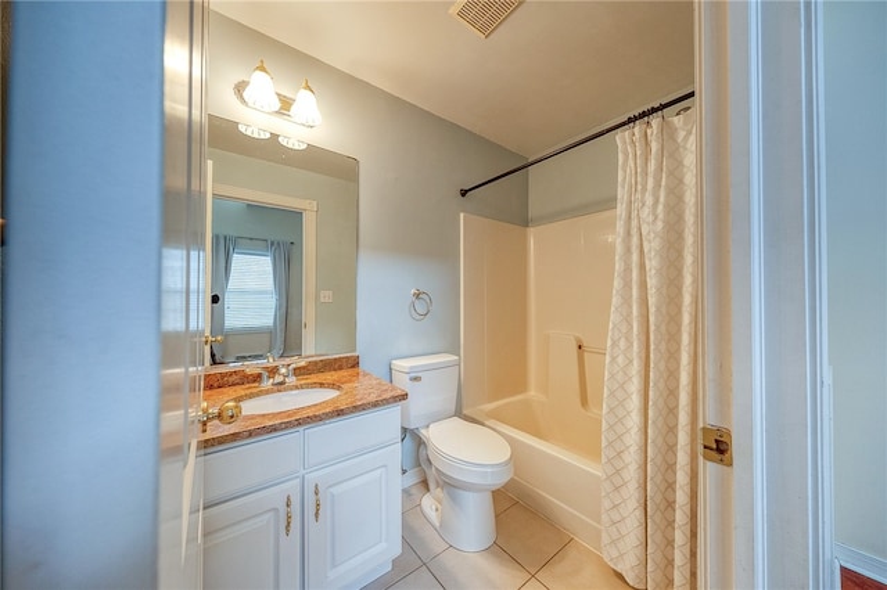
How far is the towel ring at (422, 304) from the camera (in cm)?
191.3
